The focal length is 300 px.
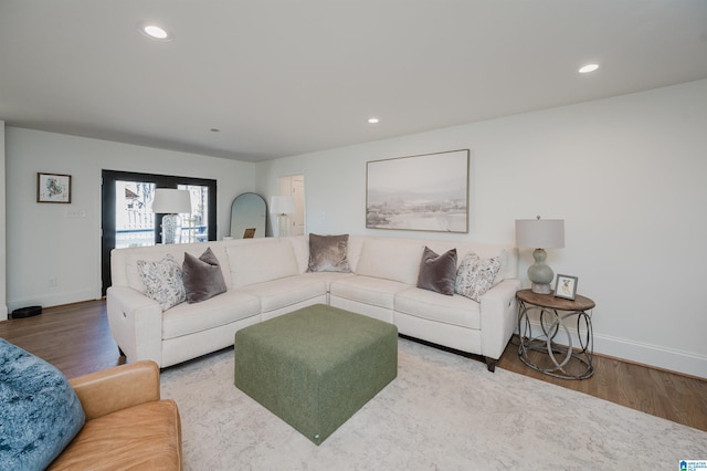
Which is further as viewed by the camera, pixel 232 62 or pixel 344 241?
pixel 344 241

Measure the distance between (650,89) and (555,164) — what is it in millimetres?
864

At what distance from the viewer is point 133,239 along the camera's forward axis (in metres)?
4.86

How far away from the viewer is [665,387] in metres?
2.30

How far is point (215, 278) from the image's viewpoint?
2881 millimetres

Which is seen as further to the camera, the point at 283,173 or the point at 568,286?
the point at 283,173

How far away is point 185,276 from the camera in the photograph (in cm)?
273

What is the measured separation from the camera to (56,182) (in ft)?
13.5

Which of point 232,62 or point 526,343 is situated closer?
point 232,62

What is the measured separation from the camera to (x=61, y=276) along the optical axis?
13.8 feet

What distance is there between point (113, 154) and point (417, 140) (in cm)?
454

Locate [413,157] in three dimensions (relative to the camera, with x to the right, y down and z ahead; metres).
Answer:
(0.81, -1.05, 4.07)

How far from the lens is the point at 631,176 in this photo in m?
2.67

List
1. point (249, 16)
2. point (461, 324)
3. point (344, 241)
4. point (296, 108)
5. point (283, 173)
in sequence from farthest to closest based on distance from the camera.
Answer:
1. point (283, 173)
2. point (344, 241)
3. point (296, 108)
4. point (461, 324)
5. point (249, 16)

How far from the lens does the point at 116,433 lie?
45.3 inches

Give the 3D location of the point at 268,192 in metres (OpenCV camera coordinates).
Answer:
(-1.76, -0.88, 6.25)

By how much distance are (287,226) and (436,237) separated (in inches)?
130

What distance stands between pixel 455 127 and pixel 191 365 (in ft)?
12.4

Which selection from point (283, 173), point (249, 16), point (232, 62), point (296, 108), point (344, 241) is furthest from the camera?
point (283, 173)

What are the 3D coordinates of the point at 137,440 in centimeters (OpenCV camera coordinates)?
(-80, 76, 112)

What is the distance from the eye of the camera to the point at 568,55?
2.03 meters

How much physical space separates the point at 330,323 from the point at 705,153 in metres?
3.27

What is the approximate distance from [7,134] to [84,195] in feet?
3.29
